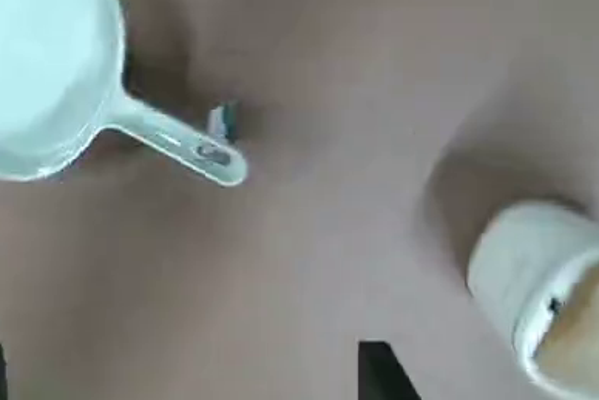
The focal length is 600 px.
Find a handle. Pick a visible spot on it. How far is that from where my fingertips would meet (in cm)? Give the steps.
Where the fingertips would meet: at (187, 346), depth: about 15.6 cm
Handle: at (209, 156), depth: about 48.9 cm
Ahead = object depth - fingertip depth = 48.9 - 15.6 = 33.3 cm
Right of the fingertips: about 0.0 cm
Down from the fingertips: about -3.9 cm
Distance = sqrt(ahead^2 + right^2 + down^2) = sqrt(33.3^2 + 0.0^2 + (-3.9)^2) = 33.5 cm
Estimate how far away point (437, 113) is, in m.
0.552
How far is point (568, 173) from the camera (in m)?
0.559
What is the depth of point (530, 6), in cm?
52.9
